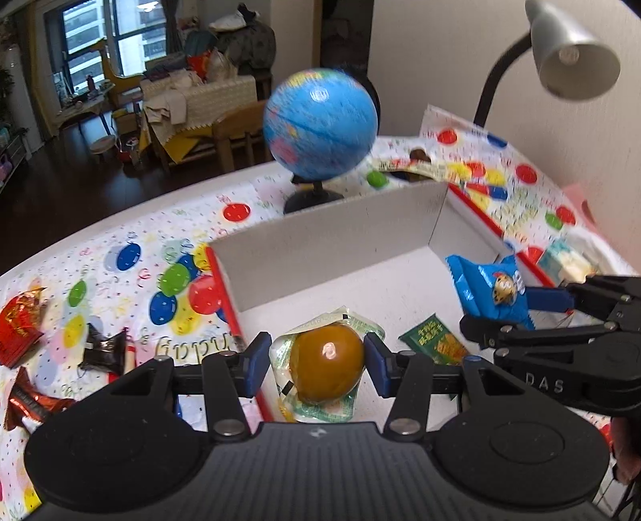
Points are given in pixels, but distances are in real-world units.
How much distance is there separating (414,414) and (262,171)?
501 mm

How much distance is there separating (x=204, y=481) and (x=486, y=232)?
0.326 metres

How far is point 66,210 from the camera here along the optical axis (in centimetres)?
161.2

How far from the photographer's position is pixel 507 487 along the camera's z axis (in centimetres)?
3.5

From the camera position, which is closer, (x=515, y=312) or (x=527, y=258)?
(x=515, y=312)

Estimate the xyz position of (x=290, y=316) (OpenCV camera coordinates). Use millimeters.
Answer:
(-29, 53, 317)

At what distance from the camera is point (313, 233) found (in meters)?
0.286

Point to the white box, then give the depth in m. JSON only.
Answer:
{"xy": [332, 256], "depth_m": 0.321}

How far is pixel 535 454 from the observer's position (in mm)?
40

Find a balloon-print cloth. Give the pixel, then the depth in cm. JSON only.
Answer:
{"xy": [119, 280], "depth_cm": 33.8}

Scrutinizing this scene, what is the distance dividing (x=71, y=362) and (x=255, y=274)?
0.849ft

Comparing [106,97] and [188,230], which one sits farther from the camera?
[106,97]

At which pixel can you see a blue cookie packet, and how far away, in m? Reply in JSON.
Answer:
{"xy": [485, 289], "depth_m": 0.171}

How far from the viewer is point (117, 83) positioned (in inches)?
109.76

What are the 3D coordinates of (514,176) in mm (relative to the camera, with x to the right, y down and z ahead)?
(371, -172, 459)

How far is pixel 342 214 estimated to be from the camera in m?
0.287

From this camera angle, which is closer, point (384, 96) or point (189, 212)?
point (189, 212)

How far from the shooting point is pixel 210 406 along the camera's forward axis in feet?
0.221

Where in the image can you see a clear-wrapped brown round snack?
(327,360)

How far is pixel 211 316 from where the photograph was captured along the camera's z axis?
0.313 m

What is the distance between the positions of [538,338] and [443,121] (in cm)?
54.1
